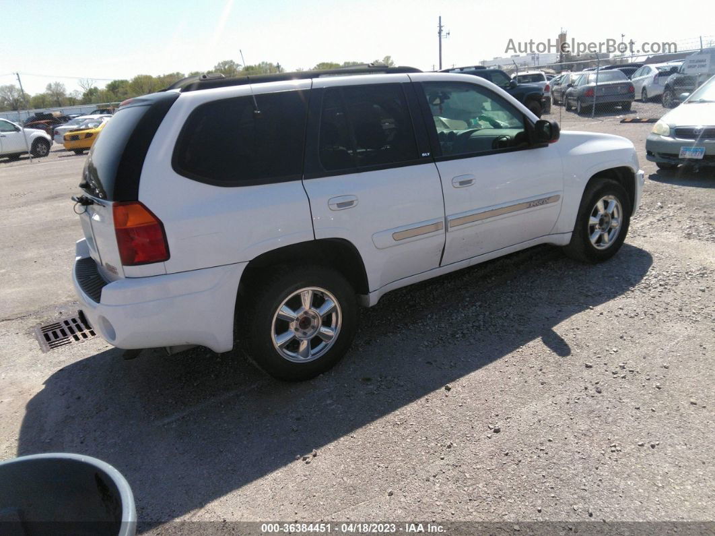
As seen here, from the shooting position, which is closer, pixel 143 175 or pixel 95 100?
pixel 143 175

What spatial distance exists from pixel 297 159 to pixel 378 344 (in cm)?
151

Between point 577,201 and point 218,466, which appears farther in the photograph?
point 577,201

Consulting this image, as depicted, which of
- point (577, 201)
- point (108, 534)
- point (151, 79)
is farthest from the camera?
point (151, 79)

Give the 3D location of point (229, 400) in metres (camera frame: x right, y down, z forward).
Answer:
(-0.82, 0.86, 3.57)

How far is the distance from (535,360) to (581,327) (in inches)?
25.4

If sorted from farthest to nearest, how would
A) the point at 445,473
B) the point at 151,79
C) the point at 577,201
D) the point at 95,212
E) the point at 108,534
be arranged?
1. the point at 151,79
2. the point at 577,201
3. the point at 95,212
4. the point at 445,473
5. the point at 108,534

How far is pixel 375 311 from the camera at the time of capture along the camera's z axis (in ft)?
15.5

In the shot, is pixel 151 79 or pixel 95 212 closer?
pixel 95 212

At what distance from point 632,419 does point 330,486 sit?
1703mm

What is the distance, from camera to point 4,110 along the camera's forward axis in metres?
48.7

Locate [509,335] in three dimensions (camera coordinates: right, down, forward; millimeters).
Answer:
(1126, 499, 4109)

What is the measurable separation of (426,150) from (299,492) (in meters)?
2.47

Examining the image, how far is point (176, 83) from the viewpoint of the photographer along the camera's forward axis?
366 cm

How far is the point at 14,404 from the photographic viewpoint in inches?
146

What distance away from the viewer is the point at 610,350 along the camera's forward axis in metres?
3.79

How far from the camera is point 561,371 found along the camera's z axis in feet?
11.7

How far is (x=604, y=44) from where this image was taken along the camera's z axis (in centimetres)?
3234

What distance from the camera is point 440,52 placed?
60.6 meters

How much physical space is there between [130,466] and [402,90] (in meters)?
3.00

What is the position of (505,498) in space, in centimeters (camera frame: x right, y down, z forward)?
(69, 108, 259)

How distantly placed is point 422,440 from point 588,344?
5.14 feet

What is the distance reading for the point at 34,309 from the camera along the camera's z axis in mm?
5270
